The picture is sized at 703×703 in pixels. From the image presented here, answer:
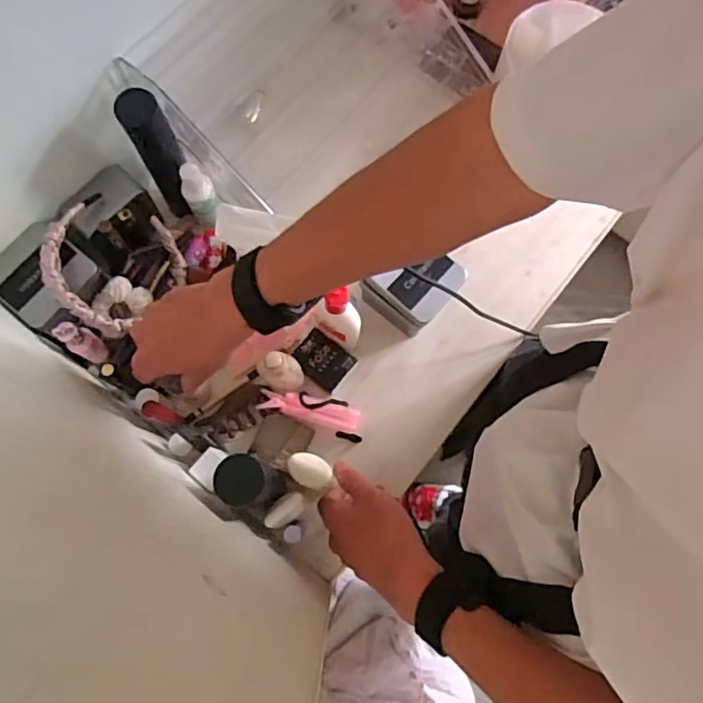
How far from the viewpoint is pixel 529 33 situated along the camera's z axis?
0.678m

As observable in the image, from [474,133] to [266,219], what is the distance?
30.1 centimetres

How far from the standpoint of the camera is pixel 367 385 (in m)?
0.639

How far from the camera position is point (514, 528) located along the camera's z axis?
398 mm

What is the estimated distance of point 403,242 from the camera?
1.181ft

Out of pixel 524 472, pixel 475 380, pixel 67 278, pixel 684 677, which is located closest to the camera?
pixel 684 677

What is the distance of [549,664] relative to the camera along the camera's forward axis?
1.181ft

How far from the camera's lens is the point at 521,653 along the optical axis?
0.367m

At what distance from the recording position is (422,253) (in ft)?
1.200

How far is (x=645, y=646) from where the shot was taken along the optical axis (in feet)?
0.787

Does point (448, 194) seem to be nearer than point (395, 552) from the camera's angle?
Yes

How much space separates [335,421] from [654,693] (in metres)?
0.410

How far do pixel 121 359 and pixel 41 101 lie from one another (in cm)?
26.6

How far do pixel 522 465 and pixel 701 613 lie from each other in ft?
0.615

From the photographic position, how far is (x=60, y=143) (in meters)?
0.551

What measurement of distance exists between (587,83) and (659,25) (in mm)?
34

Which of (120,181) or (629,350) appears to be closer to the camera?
(629,350)

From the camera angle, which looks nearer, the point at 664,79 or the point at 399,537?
the point at 664,79

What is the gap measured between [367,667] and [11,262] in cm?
78.9

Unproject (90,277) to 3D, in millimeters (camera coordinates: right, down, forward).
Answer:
(-266, -75, 579)

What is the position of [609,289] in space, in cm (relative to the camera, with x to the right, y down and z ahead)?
(37.5, -8.9, 82.4)

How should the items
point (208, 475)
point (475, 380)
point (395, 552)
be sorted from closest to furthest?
point (395, 552) < point (208, 475) < point (475, 380)

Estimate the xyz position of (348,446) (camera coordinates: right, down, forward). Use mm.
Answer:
(-4, 104, 622)
